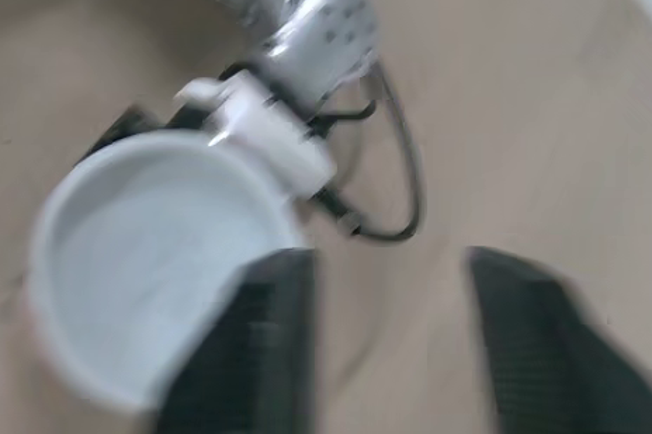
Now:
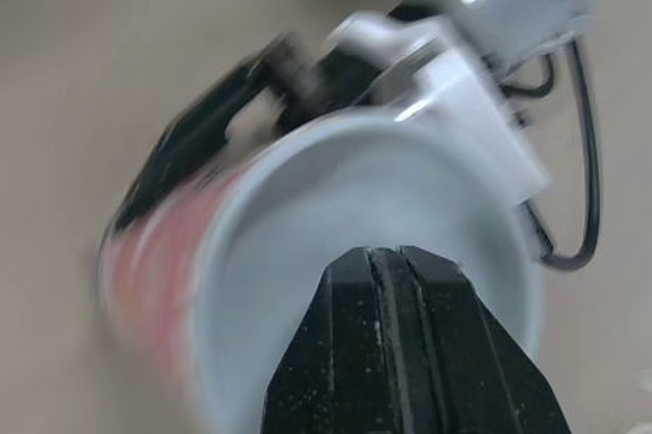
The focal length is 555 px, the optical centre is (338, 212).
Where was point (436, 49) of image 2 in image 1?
[232, 92]
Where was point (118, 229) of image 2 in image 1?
[27, 277]
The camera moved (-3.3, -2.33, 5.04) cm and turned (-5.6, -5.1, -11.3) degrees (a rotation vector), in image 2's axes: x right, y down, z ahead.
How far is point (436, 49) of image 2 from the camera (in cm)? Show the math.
In image 1: (232, 92)
Lens distortion: small
Corrected for the turn = (232, 92) rotated by (5.6, 5.1, 11.3) degrees = (311, 22)
Parallax in x = 311 - 436 = -125 px
Pixels from centre = 311 - 338 = -27 px
Depth = (focal length * move right - pixels from centre * move ahead) / parallax = (555 * (-3.3) - (-27) * 5.04) / (-125) = (-1831.5 - (-136.08)) / (-125) = -1695.42 / (-125) = 13.6 cm
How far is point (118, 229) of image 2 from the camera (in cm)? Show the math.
In image 1: (27, 277)
Lens distortion: small
Corrected for the turn = (27, 277) rotated by (5.6, 5.1, 11.3) degrees = (88, 167)
Parallax in y = 167 - 229 = -62 px
Pixels from centre = 167 - 212 = -45 px
Depth = (focal length * move down - pixels from centre * move ahead) / parallax = (555 * (-2.33) - (-45) * 5.04) / (-62) = (-1293.15 - (-226.8)) / (-62) = -1066.35 / (-62) = 17.2 cm
